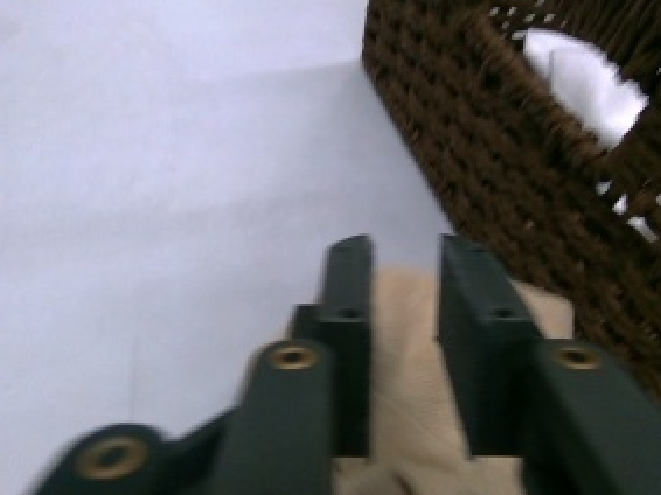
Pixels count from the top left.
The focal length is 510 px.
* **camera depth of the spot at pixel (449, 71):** 19.4cm
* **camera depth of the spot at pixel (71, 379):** 16.1cm
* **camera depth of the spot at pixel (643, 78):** 11.4cm
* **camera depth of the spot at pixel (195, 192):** 21.3cm
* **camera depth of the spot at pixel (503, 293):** 8.5cm
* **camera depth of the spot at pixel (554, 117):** 14.5cm
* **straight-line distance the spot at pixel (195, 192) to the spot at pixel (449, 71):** 11.3cm
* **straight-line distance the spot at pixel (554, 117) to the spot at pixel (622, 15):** 3.4cm
